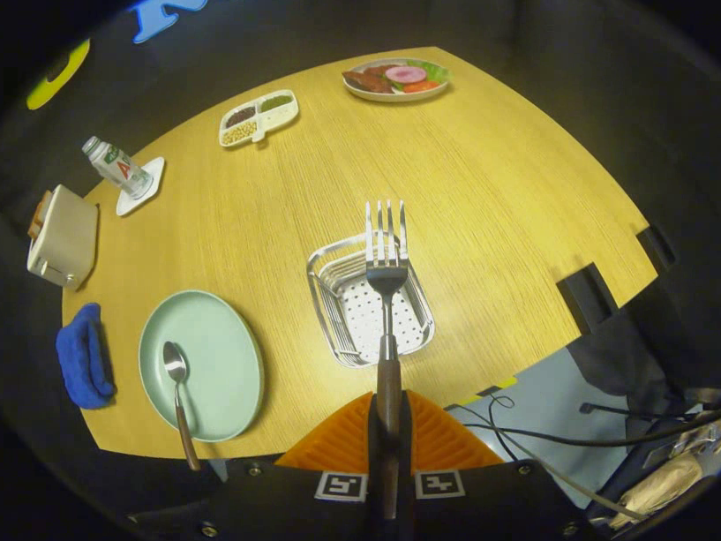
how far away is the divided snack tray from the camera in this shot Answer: roughly 45 cm
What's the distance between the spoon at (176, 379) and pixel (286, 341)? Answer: roughly 17 cm
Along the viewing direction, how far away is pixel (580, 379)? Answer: roughly 82 cm
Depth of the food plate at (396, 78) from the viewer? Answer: roughly 41 cm
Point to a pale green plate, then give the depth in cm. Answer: (217, 351), 29 cm
